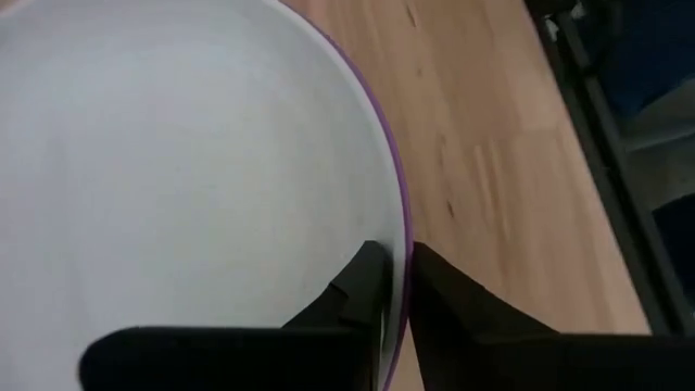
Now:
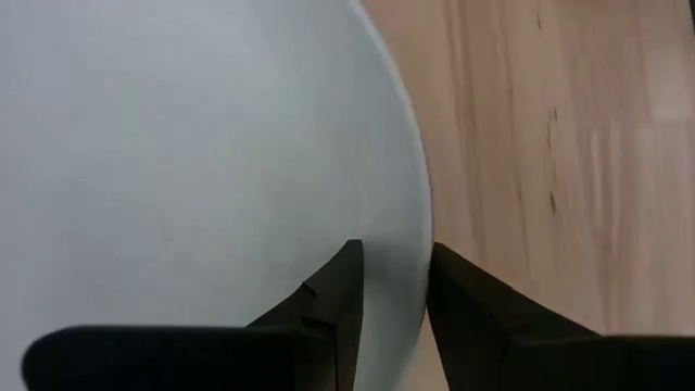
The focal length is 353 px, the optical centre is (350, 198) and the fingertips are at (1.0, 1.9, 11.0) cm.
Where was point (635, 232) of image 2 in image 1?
[523, 223]
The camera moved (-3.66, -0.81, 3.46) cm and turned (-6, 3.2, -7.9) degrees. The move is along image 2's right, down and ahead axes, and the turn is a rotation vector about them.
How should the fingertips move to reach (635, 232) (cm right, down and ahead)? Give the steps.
Match in image 1: (523, 223)
Lens distortion: small
With the camera's turn undone = (523, 223) rotated by (6, -3.2, 7.9) degrees = (496, 207)
Disparity in x = 496 − 635 = -139 px
Pixels from centre = 496 − 350 = 146 px
Depth = (focal length × move right − pixels from centre × move ahead) / disparity = (353 × (-3.66) − 146 × 3.46) / (-139) = (-1291.98 − 505.16) / (-139) = -1797.14 / (-139) = 12.9 cm
Right of the camera ≈ 10.6 cm
Down from the camera ≈ 1.3 cm
Offset = (right, down, depth) − fingertips = (10.6, 1.3, 12.9) − (1.0, 1.9, 11.0) = (9.6, -0.6, 1.9) cm
Between the fingers? no
